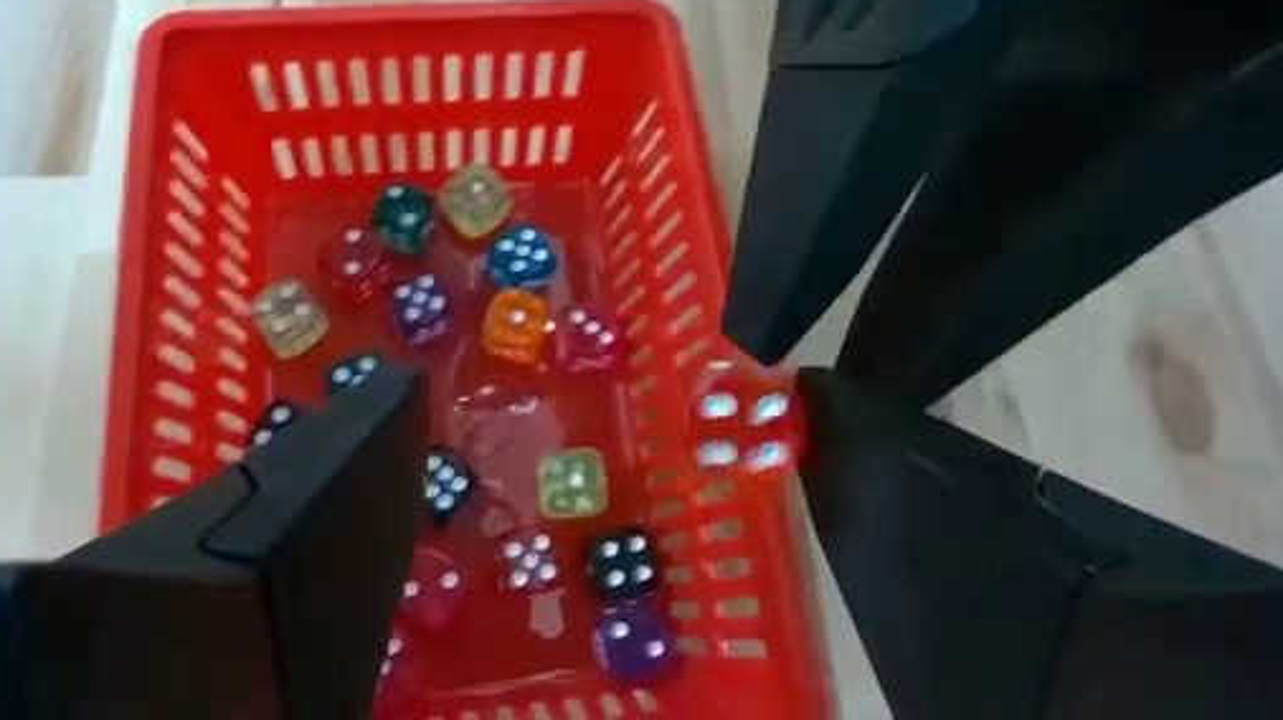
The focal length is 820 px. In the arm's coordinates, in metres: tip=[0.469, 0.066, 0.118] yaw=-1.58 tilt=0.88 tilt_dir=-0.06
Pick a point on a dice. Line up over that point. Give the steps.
Dice: at (622, 566)
Where the gripper would land: (565, 549)
Gap right in the picture: about 0.011 m
Gap up in the picture: about -0.004 m
Picture right, in the arm's axes = (cos(yaw), sin(yaw)) = (cos(-1.58), sin(-1.58)) = (-0.009, -1.000)
Picture up, in the arm's axes = (-sin(yaw), cos(yaw)) = (1.000, -0.009)
Move = gap right * picture right + gap up * picture up = 0.011 * (-0.009, -1.000) + (-0.004) * (1.000, -0.009) = (-0.004, -0.011) m
New position = tip + move = (0.469, 0.066) + (-0.004, -0.011) = (0.465, 0.055) m
Length of the move = sqrt((-0.004)^2 + (-0.011)^2) = 0.012 m
Lined up before moving (within 0.02 m)? 0.012 < 0.02, so yes
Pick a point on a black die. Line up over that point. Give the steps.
Black die: at (447, 477)
Where the gripper would land: (565, 549)
Gap right in the picture: about -0.027 m
Gap up in the picture: about 0.014 m
Picture right, in the arm's axes = (cos(yaw), sin(yaw)) = (cos(-1.58), sin(-1.58)) = (-0.009, -1.000)
Picture up, in the arm's axes = (-sin(yaw), cos(yaw)) = (1.000, -0.009)
Move = gap right * picture right + gap up * picture up = -0.027 * (-0.009, -1.000) + 0.014 * (1.000, -0.009) = (0.014, 0.027) m
New position = tip + move = (0.469, 0.066) + (0.014, 0.027) = (0.483, 0.093) m
Length of the move = sqrt(0.014^2 + 0.027^2) = 0.030 m
Lined up before moving (within 0.02 m)? 0.030 >= 0.02, so no
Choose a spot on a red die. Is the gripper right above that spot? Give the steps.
Red die: at (589, 335)
Where the gripper would land: (565, 549)
Gap right in the picture: about 0.006 m
Gap up in the picture: about 0.048 m
Picture right, in the arm's axes = (cos(yaw), sin(yaw)) = (cos(-1.58), sin(-1.58)) = (-0.009, -1.000)
Picture up, in the arm's axes = (-sin(yaw), cos(yaw)) = (1.000, -0.009)
Move = gap right * picture right + gap up * picture up = 0.006 * (-0.009, -1.000) + 0.048 * (1.000, -0.009) = (0.048, -0.006) m
New position = tip + move = (0.469, 0.066) + (0.048, -0.006) = (0.517, 0.060) m
Length of the move = sqrt(0.048^2 + (-0.006)^2) = 0.048 m
Lined up (within 0.02 m)? 0.048 >= 0.02, so no
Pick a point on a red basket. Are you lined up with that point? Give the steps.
Red basket: at (318, 102)
Where the gripper would land: (565, 549)
Gap right in the picture: about -0.060 m
Gap up in the picture: about 0.091 m
Picture right, in the arm's axes = (cos(yaw), sin(yaw)) = (cos(-1.58), sin(-1.58)) = (-0.009, -1.000)
Picture up, in the arm's axes = (-sin(yaw), cos(yaw)) = (1.000, -0.009)
Move = gap right * picture right + gap up * picture up = -0.060 * (-0.009, -1.000) + 0.091 * (1.000, -0.009) = (0.092, 0.059) m
New position = tip + move = (0.469, 0.066) + (0.092, 0.059) = (0.561, 0.125) m
Length of the move = sqrt(0.092^2 + 0.059^2) = 0.109 m
Lined up (within 0.02 m)? 0.109 >= 0.02, so no
